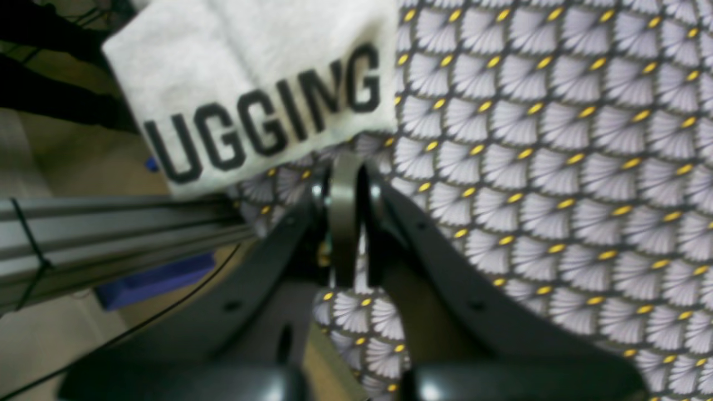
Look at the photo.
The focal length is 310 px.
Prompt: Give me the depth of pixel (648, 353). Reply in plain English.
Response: From the viewpoint of this photo, pixel (648, 353) is 175 mm away.

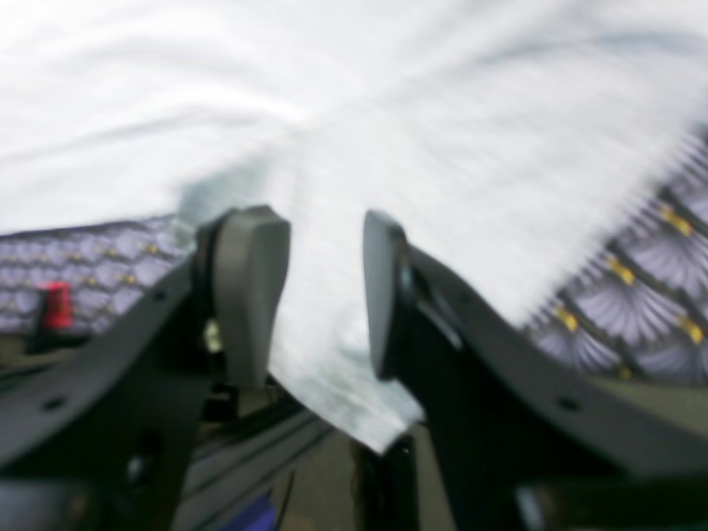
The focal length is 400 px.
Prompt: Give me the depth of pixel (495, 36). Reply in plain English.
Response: From the viewpoint of this photo, pixel (495, 36) is 184 mm away.

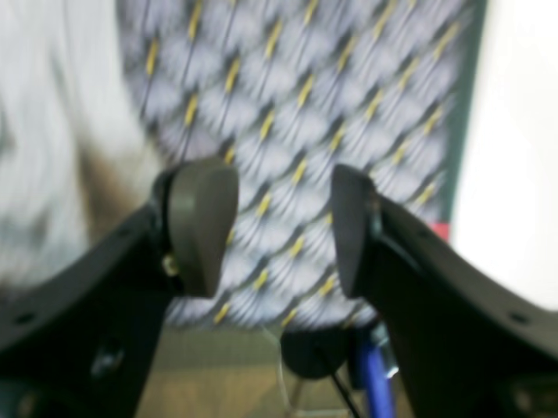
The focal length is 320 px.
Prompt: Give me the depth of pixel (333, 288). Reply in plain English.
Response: From the viewpoint of this photo, pixel (333, 288) is 188 mm away.

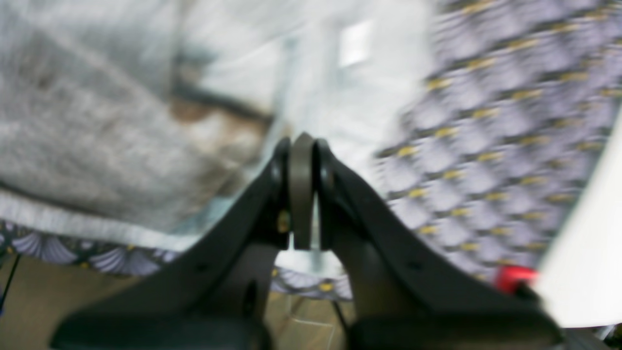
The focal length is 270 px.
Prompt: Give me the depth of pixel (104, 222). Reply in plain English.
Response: From the viewpoint of this photo, pixel (104, 222) is 129 mm away.

